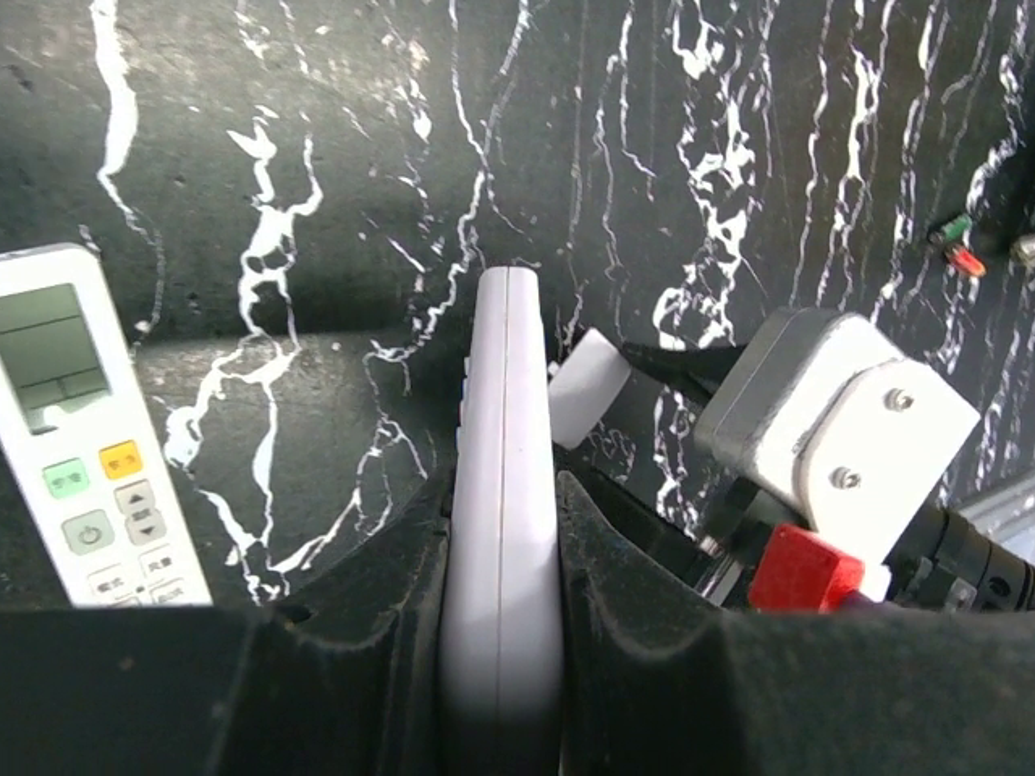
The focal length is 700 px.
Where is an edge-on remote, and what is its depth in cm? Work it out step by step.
Location: (503, 485)
Endpoints: (452, 521), (557, 521)
Size in the image = 557 − 452 = 105 px
Real size ≈ 1.6 cm
Depth = focal length × real size / size in the image = 700 × 1.6 / 105 = 10.7 cm
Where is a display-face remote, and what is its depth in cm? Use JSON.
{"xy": [71, 427], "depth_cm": 18.9}
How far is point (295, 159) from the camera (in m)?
0.220
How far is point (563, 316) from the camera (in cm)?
29.9
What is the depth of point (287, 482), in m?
0.251
